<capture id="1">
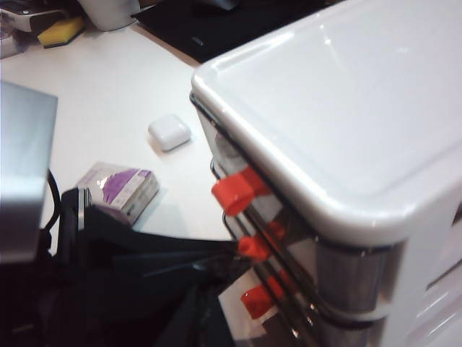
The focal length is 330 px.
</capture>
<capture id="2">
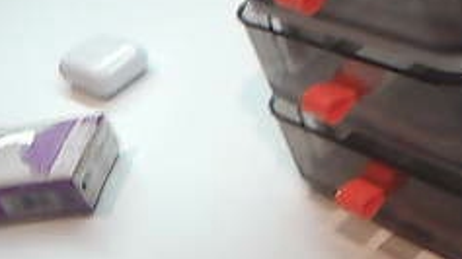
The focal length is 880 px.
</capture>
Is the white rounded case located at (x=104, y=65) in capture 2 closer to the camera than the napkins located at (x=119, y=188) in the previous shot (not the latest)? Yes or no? No.
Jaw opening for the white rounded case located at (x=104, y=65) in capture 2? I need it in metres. 0.05 m.
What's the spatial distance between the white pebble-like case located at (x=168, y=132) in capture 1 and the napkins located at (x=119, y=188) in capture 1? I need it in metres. 0.10 m.
